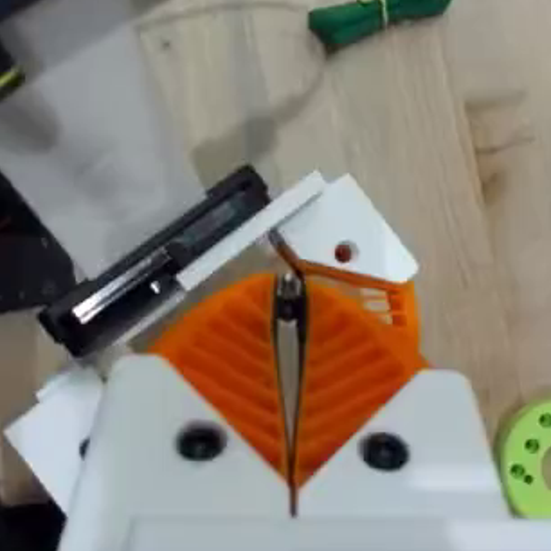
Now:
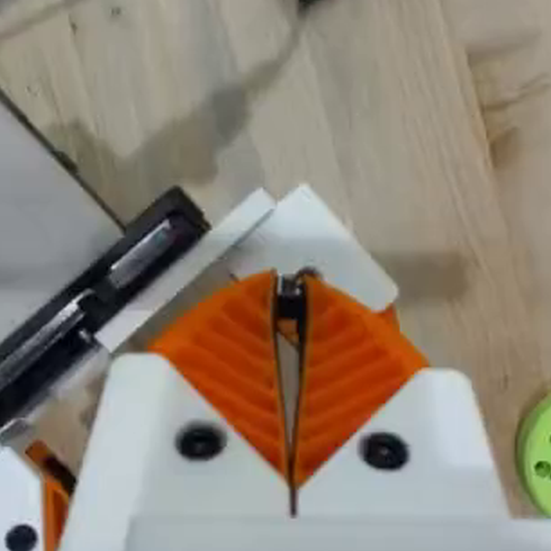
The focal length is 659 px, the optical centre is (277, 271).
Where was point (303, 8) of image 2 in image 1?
[328, 54]
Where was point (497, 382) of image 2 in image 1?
[480, 392]
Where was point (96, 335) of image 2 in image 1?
[176, 277]
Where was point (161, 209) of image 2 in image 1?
[235, 181]
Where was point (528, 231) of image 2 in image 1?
[511, 260]
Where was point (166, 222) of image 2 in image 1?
[238, 191]
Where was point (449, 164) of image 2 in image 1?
[445, 197]
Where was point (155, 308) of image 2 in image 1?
[226, 259]
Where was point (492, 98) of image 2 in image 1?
[484, 144]
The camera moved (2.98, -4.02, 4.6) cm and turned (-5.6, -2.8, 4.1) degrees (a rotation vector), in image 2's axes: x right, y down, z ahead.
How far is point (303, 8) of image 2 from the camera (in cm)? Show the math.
In image 1: (328, 54)
Lens distortion: small
Without the rotation = (328, 54) rotated by (5.6, 2.8, -4.1) degrees = (344, -26)
Shift in x = 344 − 303 = 41 px
Pixels from centre = 344 − 277 = 67 px
Depth = (focal length × move right − pixels from centre × move ahead) ÷ shift = (659 × 2.98 − 67 × 4.6) ÷ 41 = (1963.82 − 308.2) ÷ 41 = 1655.62 ÷ 41 = 40.4 cm
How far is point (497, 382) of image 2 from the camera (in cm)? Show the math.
In image 1: (480, 392)
Lens distortion: small
Without the rotation = (480, 392) rotated by (5.6, 2.8, -4.1) degrees = (519, 312)
Shift in y = 312 − 382 = -70 px
Pixels from centre = 312 − 271 = 41 px
Depth = (focal length × move down − pixels from centre × move ahead) ÷ shift = (659 × (-4.02) − 41 × 4.6) ÷ (-70) = (-2649.18 − 188.6) ÷ (-70) = -2837.78 ÷ (-70) = 40.5 cm
